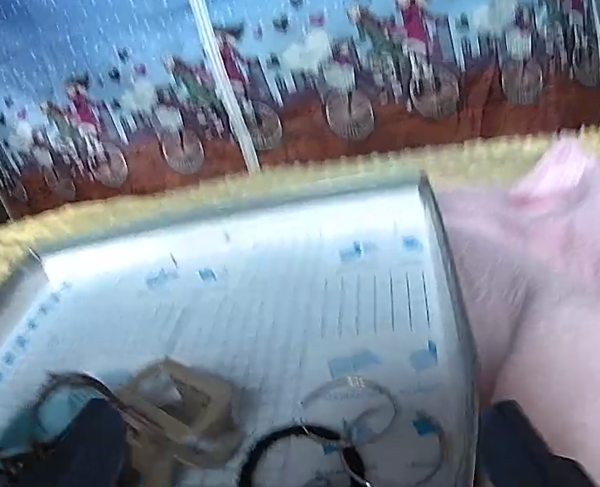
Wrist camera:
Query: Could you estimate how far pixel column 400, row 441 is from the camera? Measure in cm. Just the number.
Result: 20.7
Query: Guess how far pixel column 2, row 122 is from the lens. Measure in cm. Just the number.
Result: 110.3
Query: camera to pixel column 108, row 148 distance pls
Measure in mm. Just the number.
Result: 1091
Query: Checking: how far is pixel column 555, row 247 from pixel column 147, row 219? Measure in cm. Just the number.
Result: 30.5
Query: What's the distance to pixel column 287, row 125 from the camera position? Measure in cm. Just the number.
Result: 100.6
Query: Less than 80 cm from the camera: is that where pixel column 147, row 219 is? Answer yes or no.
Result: yes
